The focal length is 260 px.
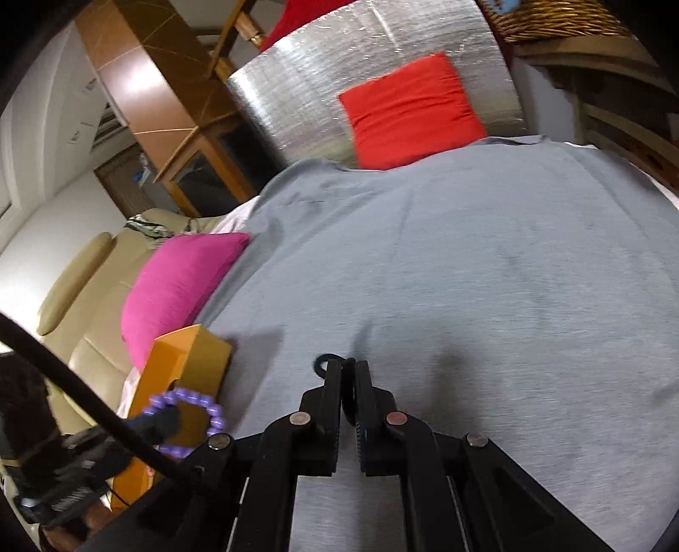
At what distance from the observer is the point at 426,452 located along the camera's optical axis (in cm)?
6.2

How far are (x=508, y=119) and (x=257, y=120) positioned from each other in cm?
96.1

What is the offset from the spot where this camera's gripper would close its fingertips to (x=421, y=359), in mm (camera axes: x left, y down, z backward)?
(-64, 14, -79)

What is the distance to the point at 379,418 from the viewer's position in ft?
0.266

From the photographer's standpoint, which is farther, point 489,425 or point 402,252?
point 402,252

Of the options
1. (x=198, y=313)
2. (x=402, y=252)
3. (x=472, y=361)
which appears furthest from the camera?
(x=198, y=313)

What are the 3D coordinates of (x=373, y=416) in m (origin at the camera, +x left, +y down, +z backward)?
(-0.010, 0.040, -0.082)

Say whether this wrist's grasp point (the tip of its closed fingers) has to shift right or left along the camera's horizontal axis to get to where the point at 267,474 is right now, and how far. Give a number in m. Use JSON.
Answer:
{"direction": "left", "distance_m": 0.021}

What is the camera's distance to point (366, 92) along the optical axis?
65.8cm

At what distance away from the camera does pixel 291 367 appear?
0.927 feet

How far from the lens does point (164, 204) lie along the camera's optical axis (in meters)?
3.481

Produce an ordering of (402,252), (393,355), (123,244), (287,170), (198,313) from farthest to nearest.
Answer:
(123,244) → (287,170) → (198,313) → (402,252) → (393,355)

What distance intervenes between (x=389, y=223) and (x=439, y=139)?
0.409 meters

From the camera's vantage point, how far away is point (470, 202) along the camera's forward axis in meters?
0.327

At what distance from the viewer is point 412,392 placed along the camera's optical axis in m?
0.192

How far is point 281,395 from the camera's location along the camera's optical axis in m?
0.260

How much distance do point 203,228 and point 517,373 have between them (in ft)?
3.486

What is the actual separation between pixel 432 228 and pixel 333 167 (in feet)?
1.484

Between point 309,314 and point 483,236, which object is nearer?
point 483,236

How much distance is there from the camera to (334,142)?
2.931 feet

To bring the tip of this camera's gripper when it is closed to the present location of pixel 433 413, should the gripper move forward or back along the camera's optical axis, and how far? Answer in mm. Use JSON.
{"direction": "forward", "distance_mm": 42}

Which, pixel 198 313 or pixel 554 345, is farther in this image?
pixel 198 313

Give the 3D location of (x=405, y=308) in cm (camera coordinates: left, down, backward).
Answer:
(-6.1, 1.0, -25.3)

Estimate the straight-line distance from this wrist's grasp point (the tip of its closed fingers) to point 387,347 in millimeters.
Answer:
112

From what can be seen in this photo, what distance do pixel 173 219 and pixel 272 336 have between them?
0.984 metres

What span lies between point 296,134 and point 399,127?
18.52 inches

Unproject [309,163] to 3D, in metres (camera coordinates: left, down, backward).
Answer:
(0.096, -0.374, -0.648)
